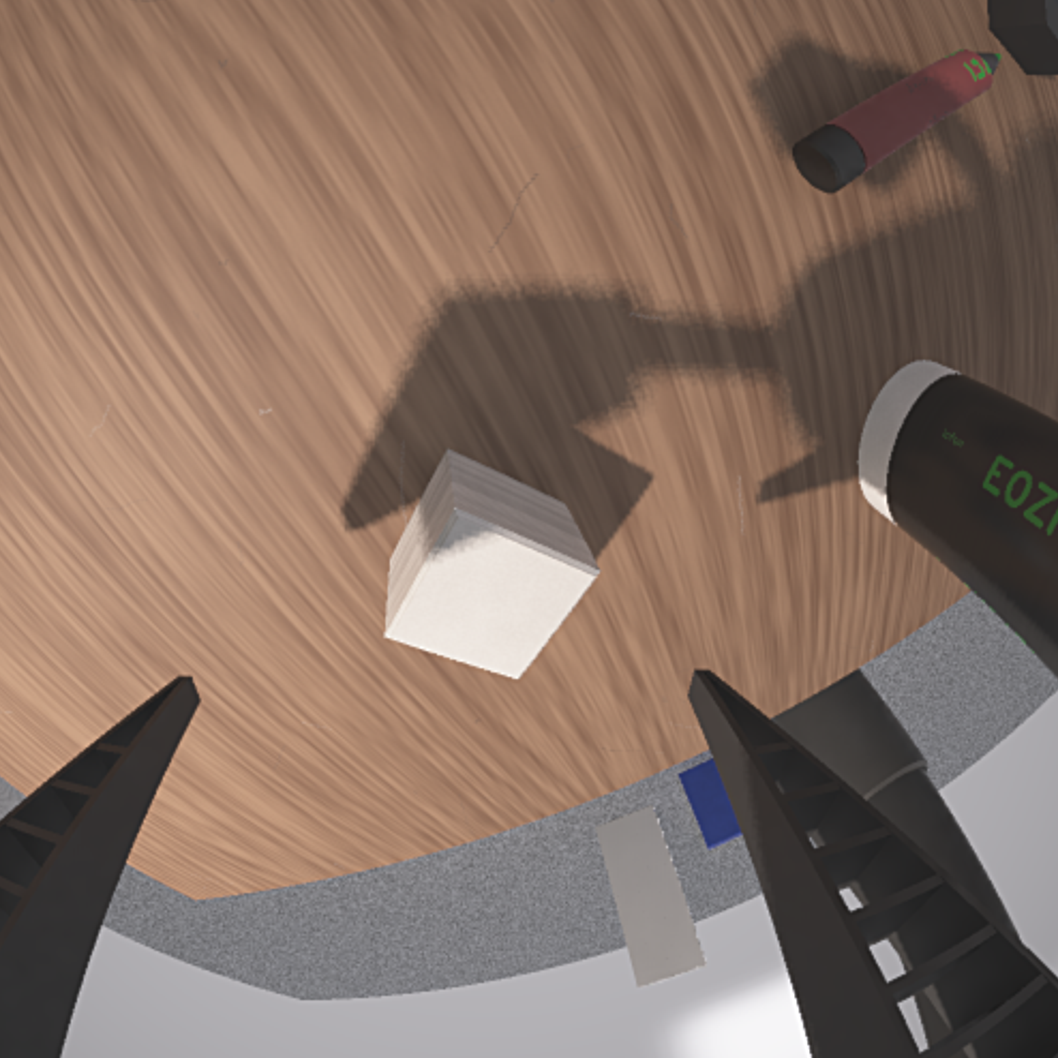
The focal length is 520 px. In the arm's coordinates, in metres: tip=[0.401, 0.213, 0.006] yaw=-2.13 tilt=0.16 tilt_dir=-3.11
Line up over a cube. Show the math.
Cube: pixel (485, 568)
Going straight down, the gripper lands at: (430, 627)
Gap right in the image: about 0.013 m
Gap up in the image: about 0.015 m
Image right, in the arm's axes = (cos(yaw), sin(yaw)) = (cos(-2.13), sin(-2.13)) = (-0.531, -0.848)
Image up, in the arm's axes = (-sin(yaw), cos(yaw)) = (0.848, -0.531)
Move = gap right * image right + gap up * image up = 0.013 * (-0.531, -0.848) + 0.015 * (0.848, -0.531) = (0.006, -0.019) m
Target = tip + move = (0.401, 0.213) + (0.006, -0.019) = (0.407, 0.194) m
Length of the move = sqrt(0.006^2 + (-0.019)^2) = 0.01992 m
Lined up to begin with (within 0.02 m)? 0.01992 < 0.02, so yes
